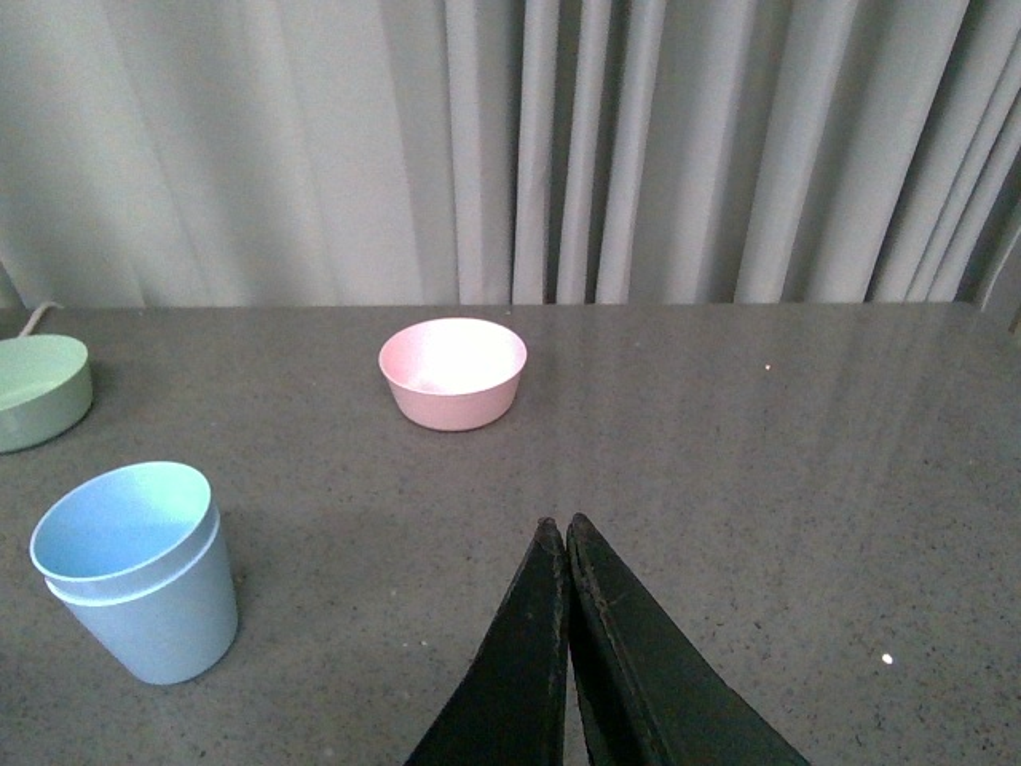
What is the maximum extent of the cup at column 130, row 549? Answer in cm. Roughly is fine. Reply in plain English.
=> Roughly 11 centimetres.
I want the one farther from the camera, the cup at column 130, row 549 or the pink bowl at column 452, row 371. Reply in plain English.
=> The pink bowl, I'd say.
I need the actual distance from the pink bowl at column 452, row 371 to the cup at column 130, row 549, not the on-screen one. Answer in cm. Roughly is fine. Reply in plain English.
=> About 29 centimetres, straight-line.
